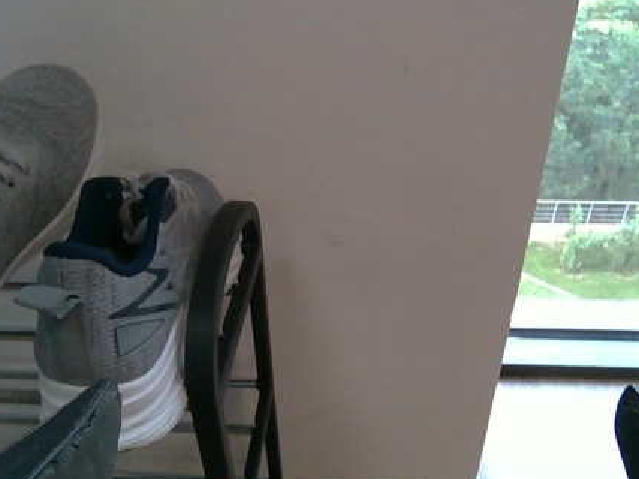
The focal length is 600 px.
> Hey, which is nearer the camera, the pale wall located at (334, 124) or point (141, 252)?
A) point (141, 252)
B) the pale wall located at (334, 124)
A) point (141, 252)
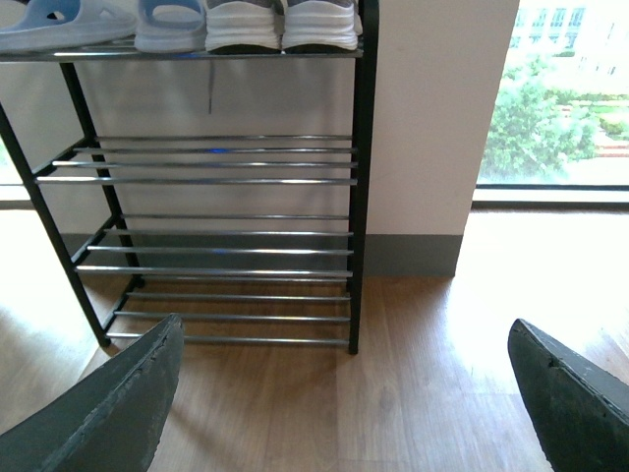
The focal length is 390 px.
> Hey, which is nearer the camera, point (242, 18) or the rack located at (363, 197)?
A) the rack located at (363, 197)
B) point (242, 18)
B) point (242, 18)
